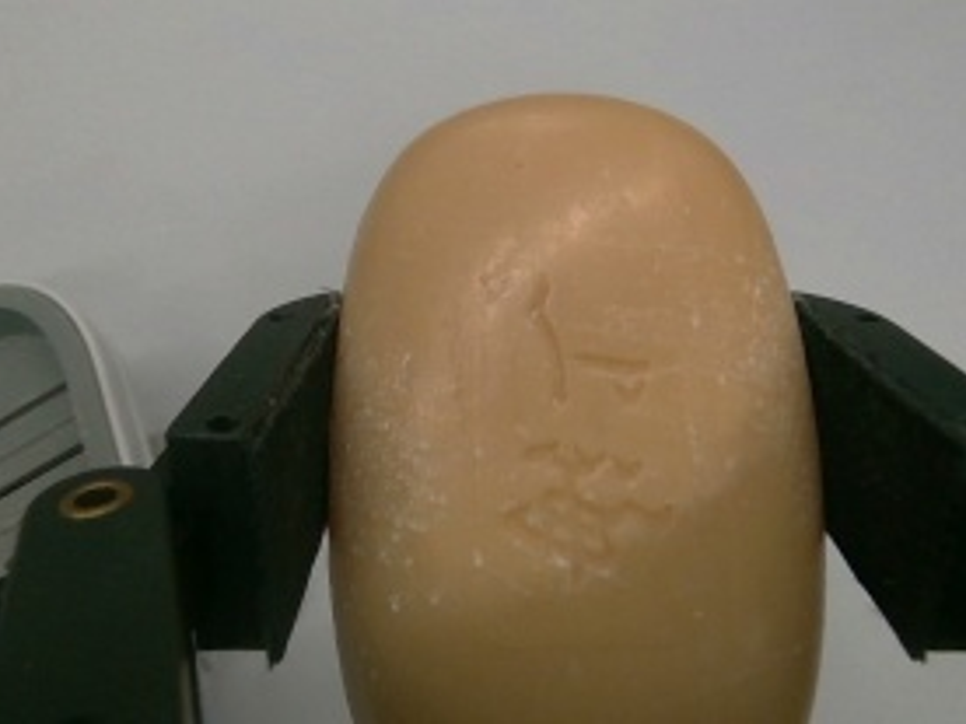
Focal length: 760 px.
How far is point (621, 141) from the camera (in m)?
0.089
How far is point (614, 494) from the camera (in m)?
0.073
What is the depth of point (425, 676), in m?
0.072
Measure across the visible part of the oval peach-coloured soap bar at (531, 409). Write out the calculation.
Physical size ≈ 5.2 cm
Edges: (337, 409), (810, 409)
Apparent size = 810 − 337 = 473 px
